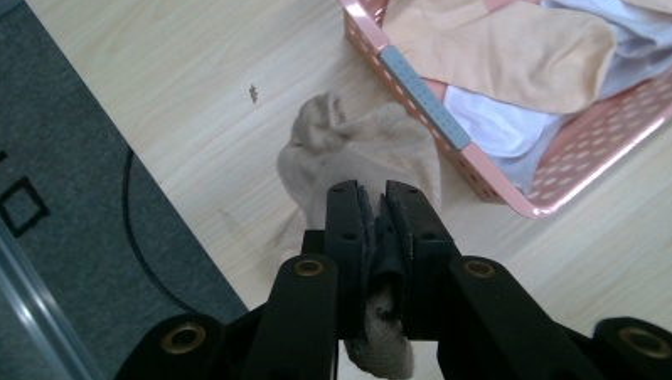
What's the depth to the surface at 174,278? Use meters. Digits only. 0.914
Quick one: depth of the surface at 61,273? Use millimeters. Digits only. 922
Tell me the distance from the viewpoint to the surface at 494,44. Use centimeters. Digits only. 29.3
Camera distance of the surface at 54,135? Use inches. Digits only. 37.1
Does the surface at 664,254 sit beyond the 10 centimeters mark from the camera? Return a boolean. True
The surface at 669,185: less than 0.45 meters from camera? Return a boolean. True
